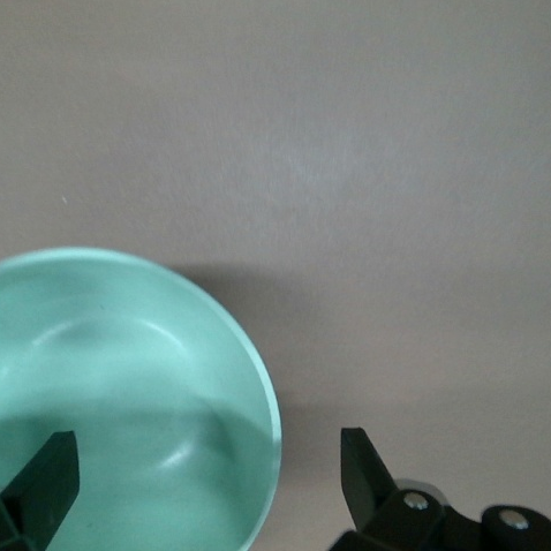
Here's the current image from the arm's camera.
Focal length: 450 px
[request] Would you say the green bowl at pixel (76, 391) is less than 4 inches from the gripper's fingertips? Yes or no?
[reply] yes
